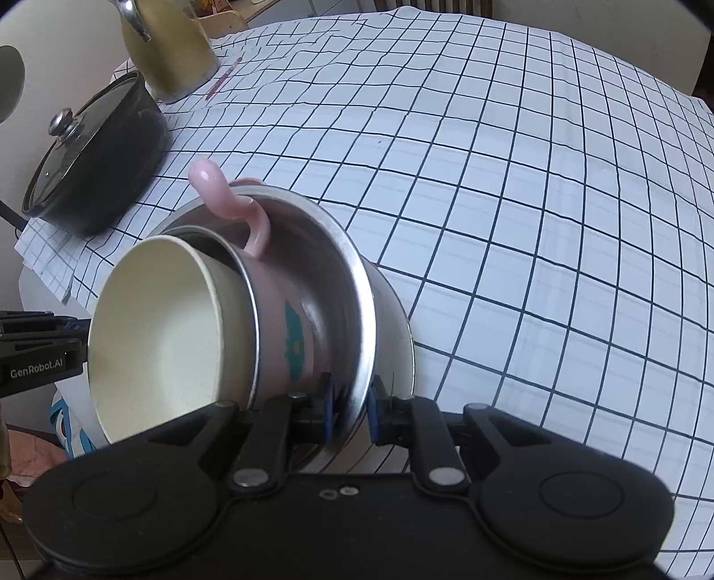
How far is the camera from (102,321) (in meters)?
0.140

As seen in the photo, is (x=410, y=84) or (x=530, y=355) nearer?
(x=530, y=355)

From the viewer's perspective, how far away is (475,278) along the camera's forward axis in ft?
0.743

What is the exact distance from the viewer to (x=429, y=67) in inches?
12.96

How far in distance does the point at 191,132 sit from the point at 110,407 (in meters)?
0.421

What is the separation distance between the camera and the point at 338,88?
34.8 cm

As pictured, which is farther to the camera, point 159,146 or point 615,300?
point 159,146

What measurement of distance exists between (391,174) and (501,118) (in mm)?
139

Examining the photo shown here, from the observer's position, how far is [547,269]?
0.215 meters

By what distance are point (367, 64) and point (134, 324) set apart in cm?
41.0

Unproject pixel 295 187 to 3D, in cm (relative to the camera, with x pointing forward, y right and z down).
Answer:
(29.9, -5.2, -11.0)

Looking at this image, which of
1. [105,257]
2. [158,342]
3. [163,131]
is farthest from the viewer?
[163,131]

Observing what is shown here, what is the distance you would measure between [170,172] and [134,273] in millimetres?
308

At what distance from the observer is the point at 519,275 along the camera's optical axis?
0.719ft

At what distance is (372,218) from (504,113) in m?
0.190

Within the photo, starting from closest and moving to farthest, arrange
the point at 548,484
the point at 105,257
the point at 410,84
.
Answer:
the point at 548,484, the point at 410,84, the point at 105,257

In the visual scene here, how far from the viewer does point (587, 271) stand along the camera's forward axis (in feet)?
0.673

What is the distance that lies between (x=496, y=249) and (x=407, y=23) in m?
0.444

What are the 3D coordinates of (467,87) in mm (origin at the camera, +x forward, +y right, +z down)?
(302, 132, -246)

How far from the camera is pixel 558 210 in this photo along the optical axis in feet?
0.747

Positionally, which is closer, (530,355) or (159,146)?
(530,355)

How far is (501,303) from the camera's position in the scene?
0.708 ft

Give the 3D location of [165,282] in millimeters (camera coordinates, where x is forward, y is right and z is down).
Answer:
(150, -94, -11)
